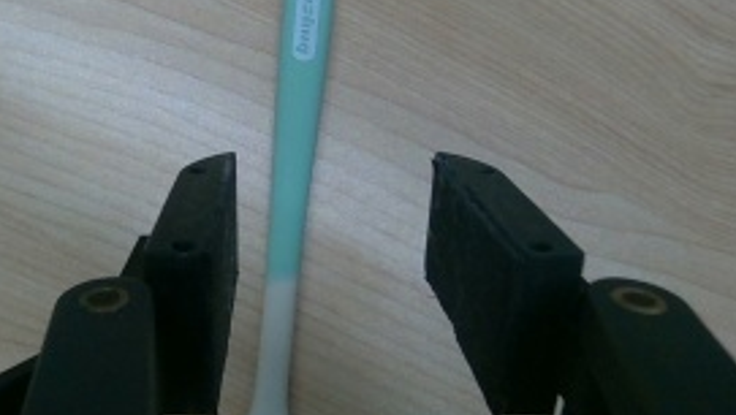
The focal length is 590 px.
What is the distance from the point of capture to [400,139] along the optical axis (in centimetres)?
18.3

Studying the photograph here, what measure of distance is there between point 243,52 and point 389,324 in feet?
0.306

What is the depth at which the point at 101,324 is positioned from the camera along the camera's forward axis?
0.063 m

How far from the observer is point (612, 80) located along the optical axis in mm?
196

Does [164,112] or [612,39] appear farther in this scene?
[612,39]

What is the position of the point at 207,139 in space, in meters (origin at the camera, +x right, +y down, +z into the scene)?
(-0.049, -0.020, 0.174)

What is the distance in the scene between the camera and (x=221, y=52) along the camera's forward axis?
0.177 meters

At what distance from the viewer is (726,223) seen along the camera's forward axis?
19.6 cm

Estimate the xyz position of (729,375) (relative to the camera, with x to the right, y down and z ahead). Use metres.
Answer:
(0.034, 0.016, 0.064)

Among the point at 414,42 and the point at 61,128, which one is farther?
the point at 414,42

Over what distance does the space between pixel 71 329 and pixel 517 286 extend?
0.172 feet

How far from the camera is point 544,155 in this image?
18.9cm

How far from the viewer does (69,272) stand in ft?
0.535

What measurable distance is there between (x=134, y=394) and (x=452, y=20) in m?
0.164

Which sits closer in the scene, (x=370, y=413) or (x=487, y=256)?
(x=487, y=256)

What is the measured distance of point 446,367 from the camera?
0.584 feet

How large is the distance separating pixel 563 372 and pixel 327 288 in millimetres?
101
